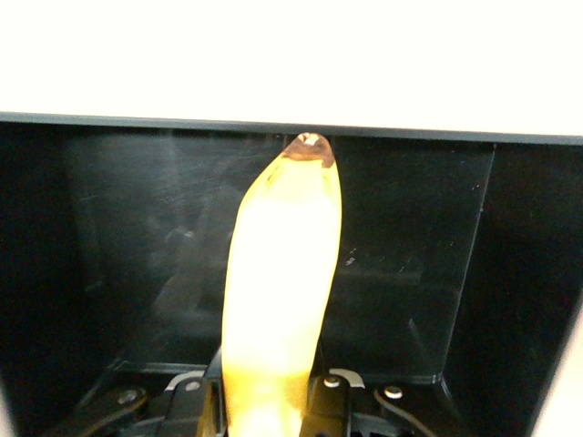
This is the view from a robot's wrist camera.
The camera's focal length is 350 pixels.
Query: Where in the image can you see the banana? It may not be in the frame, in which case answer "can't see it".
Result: column 278, row 300
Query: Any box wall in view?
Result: Yep.
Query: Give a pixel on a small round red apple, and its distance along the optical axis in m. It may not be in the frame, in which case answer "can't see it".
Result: can't see it
